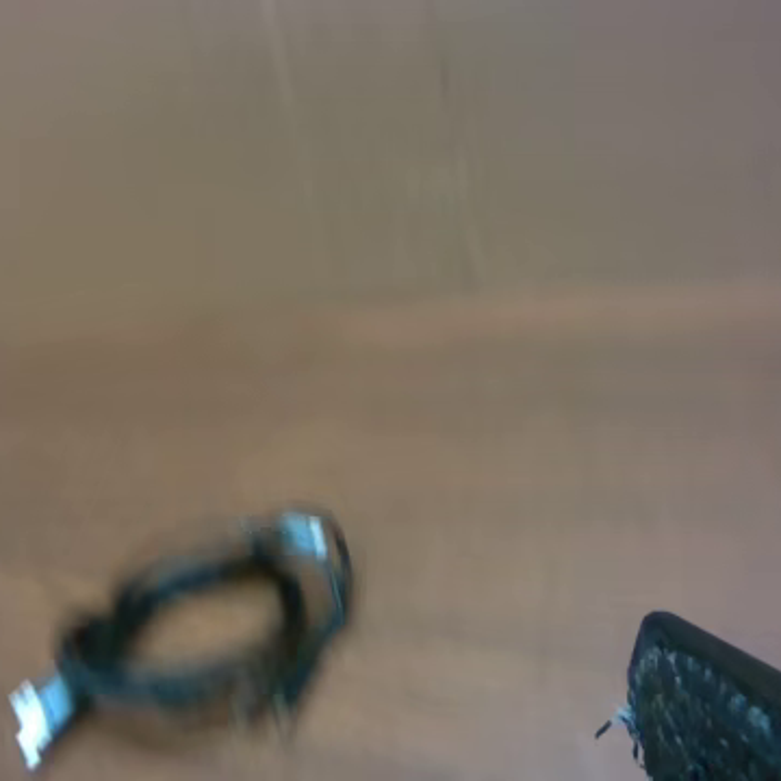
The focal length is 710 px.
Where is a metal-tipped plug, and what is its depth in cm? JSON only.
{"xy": [44, 703], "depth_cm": 34.8}
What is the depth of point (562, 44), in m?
0.501
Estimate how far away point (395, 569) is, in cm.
37.6
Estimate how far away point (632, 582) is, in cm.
33.1
